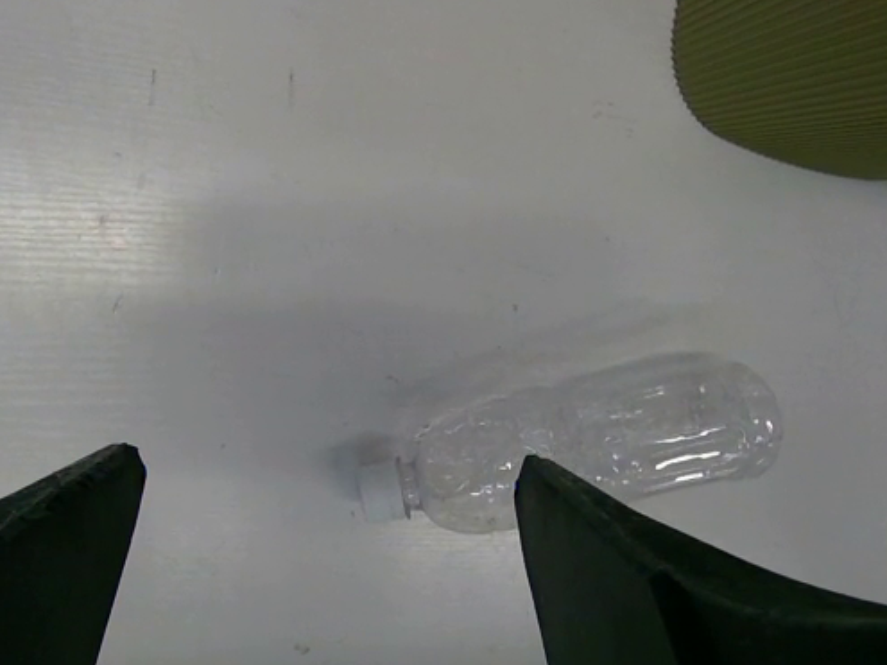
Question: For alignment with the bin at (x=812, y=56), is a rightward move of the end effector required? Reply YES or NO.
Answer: YES

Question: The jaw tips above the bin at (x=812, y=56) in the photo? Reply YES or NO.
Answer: NO

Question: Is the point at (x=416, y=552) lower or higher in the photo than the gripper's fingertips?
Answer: lower

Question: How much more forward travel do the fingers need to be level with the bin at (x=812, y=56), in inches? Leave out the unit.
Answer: 8.2

